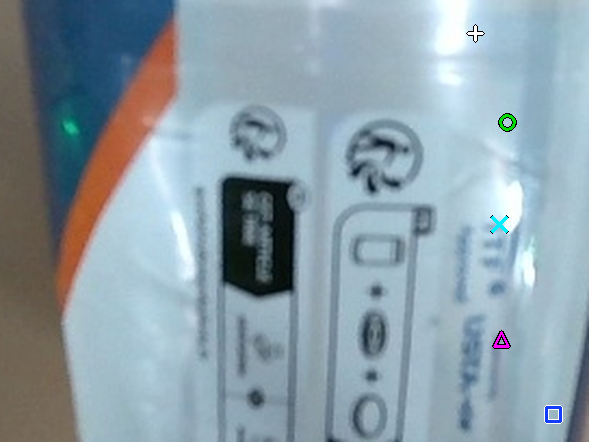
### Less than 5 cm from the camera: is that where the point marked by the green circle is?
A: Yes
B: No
B: No

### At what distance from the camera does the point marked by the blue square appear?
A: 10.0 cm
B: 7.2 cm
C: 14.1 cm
A: 10.0 cm

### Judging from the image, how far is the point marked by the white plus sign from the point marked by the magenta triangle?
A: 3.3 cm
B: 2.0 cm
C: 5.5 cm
A: 3.3 cm

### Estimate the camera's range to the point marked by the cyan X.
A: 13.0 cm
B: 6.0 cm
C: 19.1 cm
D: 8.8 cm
D: 8.8 cm

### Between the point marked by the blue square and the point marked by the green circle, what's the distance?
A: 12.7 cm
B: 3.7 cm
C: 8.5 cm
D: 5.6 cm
B: 3.7 cm

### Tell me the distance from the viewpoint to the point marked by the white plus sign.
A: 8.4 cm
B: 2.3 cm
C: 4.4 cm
A: 8.4 cm

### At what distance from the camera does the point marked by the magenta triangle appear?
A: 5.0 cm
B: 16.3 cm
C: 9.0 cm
C: 9.0 cm

